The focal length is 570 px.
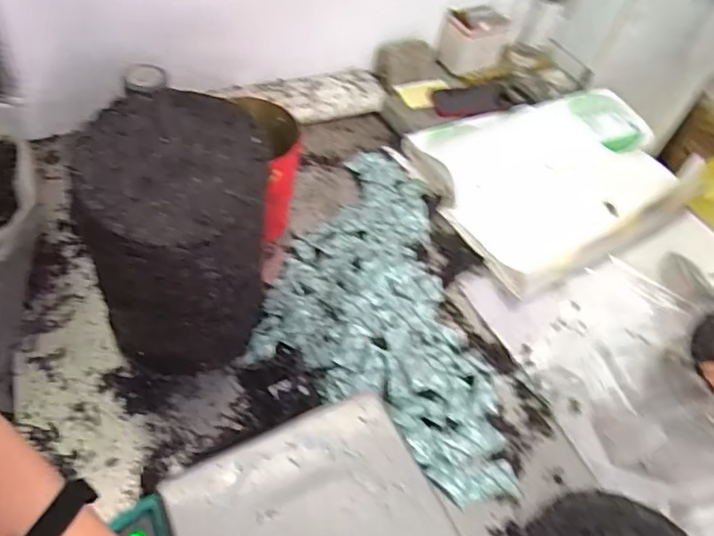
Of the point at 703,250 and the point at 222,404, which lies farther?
the point at 703,250

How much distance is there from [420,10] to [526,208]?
1.428 feet

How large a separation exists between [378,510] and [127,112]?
1.528 ft

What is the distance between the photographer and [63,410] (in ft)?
2.300

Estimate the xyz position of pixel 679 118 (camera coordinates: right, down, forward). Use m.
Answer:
(0.839, -0.397, 1.524)

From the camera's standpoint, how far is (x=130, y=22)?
38.98 inches

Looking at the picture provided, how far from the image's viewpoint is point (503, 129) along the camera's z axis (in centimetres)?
107.9

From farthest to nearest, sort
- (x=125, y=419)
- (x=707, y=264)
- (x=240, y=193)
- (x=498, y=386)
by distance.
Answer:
(x=707, y=264), (x=498, y=386), (x=125, y=419), (x=240, y=193)

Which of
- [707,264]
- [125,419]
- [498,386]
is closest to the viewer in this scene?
[125,419]

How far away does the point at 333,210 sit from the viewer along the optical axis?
95.3cm

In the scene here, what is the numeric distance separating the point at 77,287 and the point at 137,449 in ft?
0.838

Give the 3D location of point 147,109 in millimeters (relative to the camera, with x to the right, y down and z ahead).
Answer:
(-228, -172, 586)

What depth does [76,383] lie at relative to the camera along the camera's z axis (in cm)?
72.1

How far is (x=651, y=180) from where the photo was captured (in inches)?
41.68

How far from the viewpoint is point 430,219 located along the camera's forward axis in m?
0.965

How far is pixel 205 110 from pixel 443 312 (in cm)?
46.4

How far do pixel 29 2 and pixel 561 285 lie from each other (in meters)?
1.083

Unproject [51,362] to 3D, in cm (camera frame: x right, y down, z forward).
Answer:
(-40.1, 12.2, 72.9)

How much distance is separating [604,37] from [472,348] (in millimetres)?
747

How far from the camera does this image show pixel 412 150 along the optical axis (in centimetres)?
104.1

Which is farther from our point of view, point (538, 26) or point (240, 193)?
point (538, 26)

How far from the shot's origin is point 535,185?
3.385 ft
